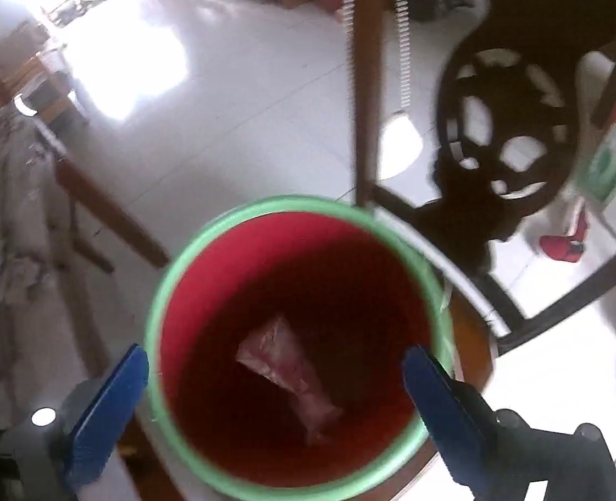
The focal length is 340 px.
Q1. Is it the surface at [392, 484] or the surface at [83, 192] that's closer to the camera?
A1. The surface at [392, 484] is nearer.

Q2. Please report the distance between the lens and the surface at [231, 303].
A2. It's roughly 36.9 cm from the lens.

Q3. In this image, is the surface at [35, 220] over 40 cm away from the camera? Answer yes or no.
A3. no

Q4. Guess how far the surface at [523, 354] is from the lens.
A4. That's 78.3 cm.

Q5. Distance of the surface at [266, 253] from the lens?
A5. It's about 34.5 cm away.

